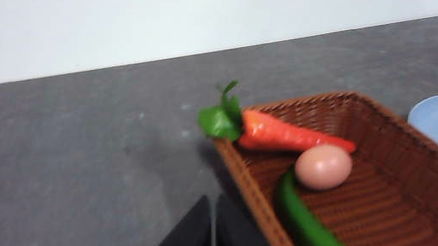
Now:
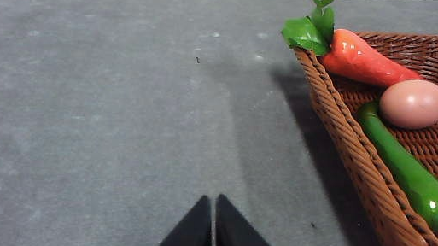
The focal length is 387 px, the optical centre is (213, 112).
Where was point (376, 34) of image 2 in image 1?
[281, 103]
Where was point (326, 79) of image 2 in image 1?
[242, 167]
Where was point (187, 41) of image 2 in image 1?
[114, 129]
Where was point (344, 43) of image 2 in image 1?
[253, 125]
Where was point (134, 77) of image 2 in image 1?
[66, 186]
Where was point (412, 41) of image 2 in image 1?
[313, 102]
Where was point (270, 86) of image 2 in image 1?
[199, 165]
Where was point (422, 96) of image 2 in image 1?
[328, 160]
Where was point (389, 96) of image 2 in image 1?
[302, 165]
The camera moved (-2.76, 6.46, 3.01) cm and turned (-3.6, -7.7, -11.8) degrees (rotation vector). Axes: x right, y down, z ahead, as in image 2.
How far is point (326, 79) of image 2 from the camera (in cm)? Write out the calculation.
Match in image 1: (242, 167)
Lens distortion: small
Without the rotation = (242, 167) rotated by (3.6, 7.7, 11.8) degrees = (285, 153)
Disparity in y = 153 - 79 = 74 px
Pixels from centre = 153 - 112 = 41 px
Depth = (focal length * move down - pixels from centre * move ahead) / disparity = (387 * 6.46 - 41 * 3.01) / 74 = (2500.02 - 123.41) / 74 = 2376.61 / 74 = 32.1 cm
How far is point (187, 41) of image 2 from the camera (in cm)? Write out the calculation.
Match in image 1: (114, 129)
Lens distortion: small
Without the rotation = (114, 129) rotated by (3.6, 7.7, 11.8) degrees = (169, 90)
Disparity in y = 90 - 41 = 49 px
Pixels from centre = 90 - 112 = -22 px
Depth = (focal length * move down - pixels from centre * move ahead) / disparity = (387 * 6.46 - (-22) * 3.01) / 49 = (2500.02 - (-66.22)) / 49 = 2566.24 / 49 = 52.4 cm
